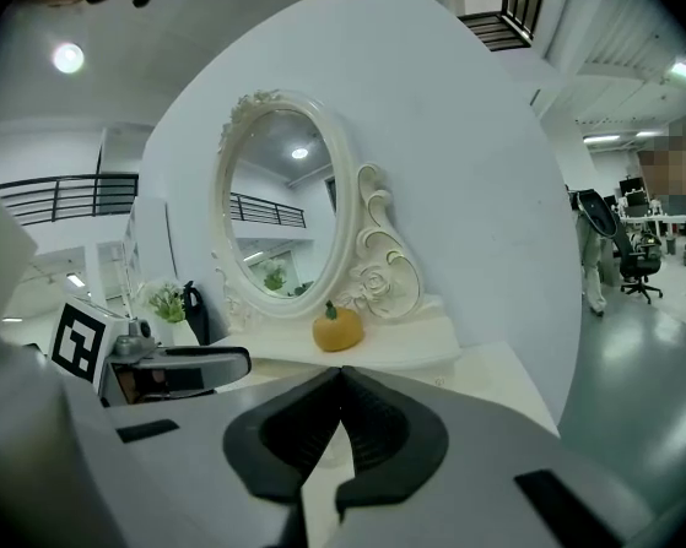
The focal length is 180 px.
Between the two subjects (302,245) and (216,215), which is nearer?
(302,245)

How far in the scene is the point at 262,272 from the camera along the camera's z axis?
1.906 ft

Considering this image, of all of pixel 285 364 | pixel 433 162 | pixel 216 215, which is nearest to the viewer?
pixel 433 162

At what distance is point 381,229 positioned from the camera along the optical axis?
0.34 meters

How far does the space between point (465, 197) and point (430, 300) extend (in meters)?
0.21

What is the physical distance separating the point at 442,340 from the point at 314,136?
0.52m

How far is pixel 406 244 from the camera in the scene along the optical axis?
14.38 inches

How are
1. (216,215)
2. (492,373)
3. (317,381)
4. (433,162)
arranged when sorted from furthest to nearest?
1. (216,215)
2. (433,162)
3. (492,373)
4. (317,381)

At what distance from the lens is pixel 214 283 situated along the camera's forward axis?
0.80 m

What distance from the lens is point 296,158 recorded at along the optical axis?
453 mm

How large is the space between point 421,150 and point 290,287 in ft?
1.57

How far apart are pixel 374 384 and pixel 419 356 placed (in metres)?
0.19

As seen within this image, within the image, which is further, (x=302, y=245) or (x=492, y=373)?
(x=302, y=245)

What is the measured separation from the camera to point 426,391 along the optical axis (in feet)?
0.24

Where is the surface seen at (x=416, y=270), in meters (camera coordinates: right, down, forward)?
(0.136, -0.007, 0.327)

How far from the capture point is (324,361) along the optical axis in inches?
11.88

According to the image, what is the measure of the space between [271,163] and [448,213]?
507 millimetres

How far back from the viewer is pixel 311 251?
1.572 feet

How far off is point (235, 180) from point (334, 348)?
65.5 centimetres

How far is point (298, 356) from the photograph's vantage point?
0.34m

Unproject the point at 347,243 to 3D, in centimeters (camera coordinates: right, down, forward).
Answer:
(1.0, -6.2, 37.1)

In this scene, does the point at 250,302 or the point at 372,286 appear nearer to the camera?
the point at 372,286

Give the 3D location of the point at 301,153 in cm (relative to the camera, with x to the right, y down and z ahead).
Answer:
(-11.2, -32.2, 44.1)
